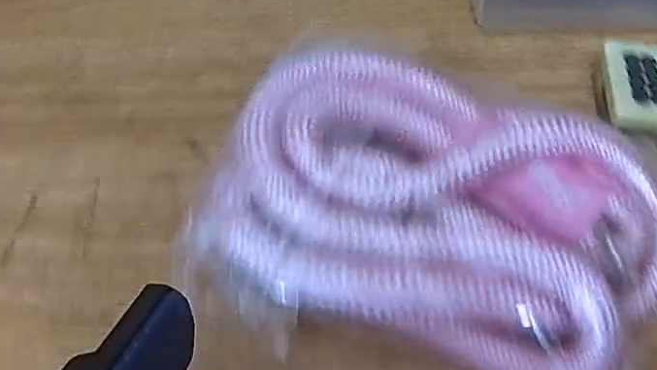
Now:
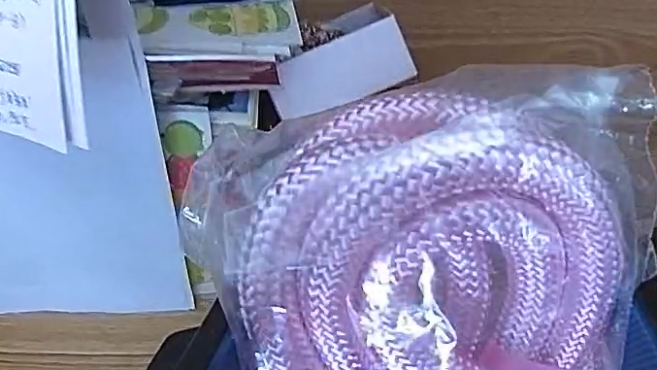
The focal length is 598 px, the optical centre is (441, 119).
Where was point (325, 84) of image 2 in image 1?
out of view
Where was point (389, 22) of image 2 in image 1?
out of view
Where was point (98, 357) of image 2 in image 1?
out of view
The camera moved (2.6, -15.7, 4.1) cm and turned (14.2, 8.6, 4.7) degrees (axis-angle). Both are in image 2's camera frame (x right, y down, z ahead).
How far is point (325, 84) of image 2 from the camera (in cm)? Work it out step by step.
Same point in image 1: out of view, so can't triangulate
Depth by eye ≈ 28.4 cm
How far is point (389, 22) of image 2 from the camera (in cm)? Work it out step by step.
Same point in image 1: out of view, so can't triangulate
Depth by eye ≈ 28.2 cm
